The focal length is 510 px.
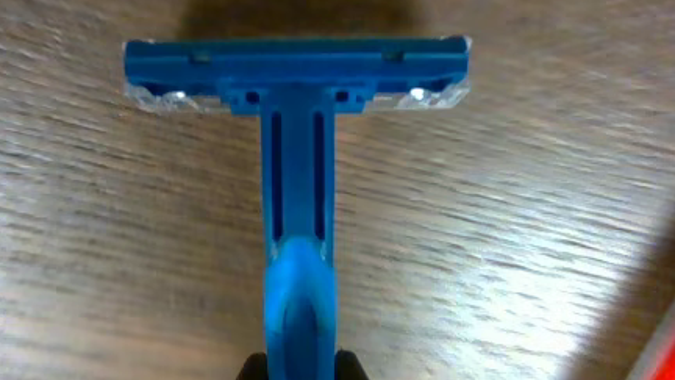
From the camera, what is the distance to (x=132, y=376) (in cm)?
10.3

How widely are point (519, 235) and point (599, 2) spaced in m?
0.040

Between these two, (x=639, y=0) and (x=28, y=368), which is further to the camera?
(x=28, y=368)

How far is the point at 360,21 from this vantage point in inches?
2.88

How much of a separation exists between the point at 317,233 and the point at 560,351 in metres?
0.067

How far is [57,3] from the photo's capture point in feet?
0.224

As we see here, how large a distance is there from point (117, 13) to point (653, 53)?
79 millimetres

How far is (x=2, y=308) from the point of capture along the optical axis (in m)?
0.092

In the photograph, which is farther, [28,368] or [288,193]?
[28,368]

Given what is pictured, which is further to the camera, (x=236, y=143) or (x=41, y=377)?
(x=41, y=377)

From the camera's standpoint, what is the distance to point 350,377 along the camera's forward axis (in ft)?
0.264

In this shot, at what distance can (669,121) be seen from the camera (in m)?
0.085

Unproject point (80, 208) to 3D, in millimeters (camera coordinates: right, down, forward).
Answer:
(-44, 3, 84)

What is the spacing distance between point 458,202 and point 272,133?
0.038 m

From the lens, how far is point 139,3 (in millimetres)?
69

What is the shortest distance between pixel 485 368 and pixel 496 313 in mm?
15

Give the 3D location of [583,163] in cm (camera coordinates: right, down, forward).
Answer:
(4.1, -0.4, 8.7)

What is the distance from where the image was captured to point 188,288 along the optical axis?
9.3 centimetres

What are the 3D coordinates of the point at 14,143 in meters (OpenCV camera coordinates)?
(-0.051, -0.007, 0.077)

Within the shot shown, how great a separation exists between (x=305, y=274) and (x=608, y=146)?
55 mm

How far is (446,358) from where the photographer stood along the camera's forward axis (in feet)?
0.352
